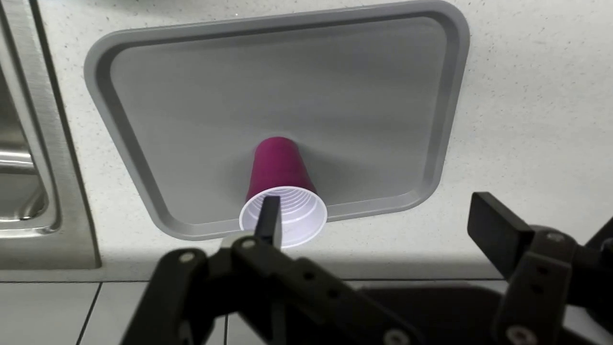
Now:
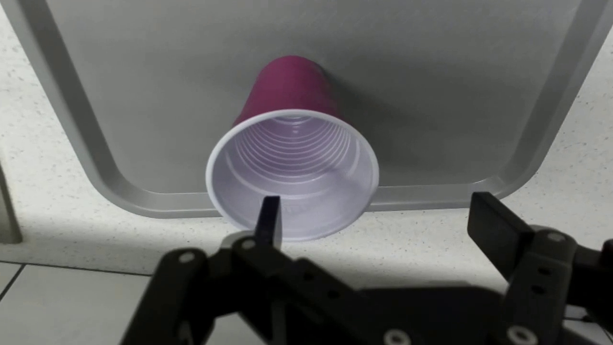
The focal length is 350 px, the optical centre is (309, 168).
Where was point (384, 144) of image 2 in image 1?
[339, 178]
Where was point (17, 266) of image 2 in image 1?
[97, 284]
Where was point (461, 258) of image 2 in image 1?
[407, 244]
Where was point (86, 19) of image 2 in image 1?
[153, 132]
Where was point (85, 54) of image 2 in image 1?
[152, 150]
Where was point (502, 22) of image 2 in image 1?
[395, 106]
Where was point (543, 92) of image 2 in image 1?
[431, 138]
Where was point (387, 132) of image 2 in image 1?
[339, 171]
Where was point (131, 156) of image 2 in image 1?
[178, 203]
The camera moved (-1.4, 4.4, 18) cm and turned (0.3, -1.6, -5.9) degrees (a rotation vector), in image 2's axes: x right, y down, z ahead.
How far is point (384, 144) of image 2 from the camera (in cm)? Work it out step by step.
Same point in image 1: (339, 178)
Lens distortion: small
Corrected for the turn = (339, 178) rotated by (-0.3, 1.6, 5.9) degrees = (348, 183)
Parallax in y = 183 - 144 = 39 px
Pixels from centre = 183 - 168 = 15 px
Depth = (focal length * move down - pixels from centre * move ahead) / parallax = (350 * 4.4 - 15 * 18) / 39 = (1540 - 270) / 39 = 1270 / 39 = 32.6 cm
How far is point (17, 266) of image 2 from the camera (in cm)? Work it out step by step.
Same point in image 1: (97, 284)
Lens distortion: small
Corrected for the turn = (97, 284) rotated by (-0.3, 1.6, 5.9) degrees = (99, 262)
Parallax in x = 99 - 17 = 82 px
Pixels from centre = 99 - 309 = -210 px
Depth = (focal length * move right - pixels from centre * move ahead) / parallax = (350 * (-1.4) - (-210) * 18) / 82 = (-490 - (-3780)) / 82 = 3290 / 82 = 40.1 cm
